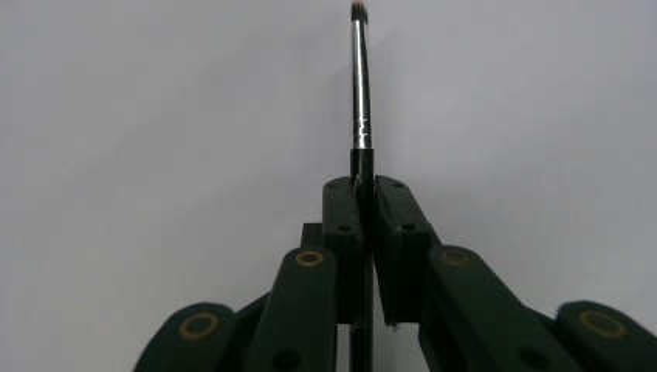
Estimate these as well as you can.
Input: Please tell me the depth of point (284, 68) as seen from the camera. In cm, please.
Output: 13.4 centimetres
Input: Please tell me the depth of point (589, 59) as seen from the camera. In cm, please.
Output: 12.7 centimetres
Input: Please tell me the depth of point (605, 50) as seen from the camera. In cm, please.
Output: 12.7 centimetres
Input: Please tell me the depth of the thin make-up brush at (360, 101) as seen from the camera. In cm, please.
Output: 9.3 centimetres
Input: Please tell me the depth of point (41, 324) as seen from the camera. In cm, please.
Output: 12.9 centimetres
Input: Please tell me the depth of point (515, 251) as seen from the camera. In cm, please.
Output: 12.1 centimetres
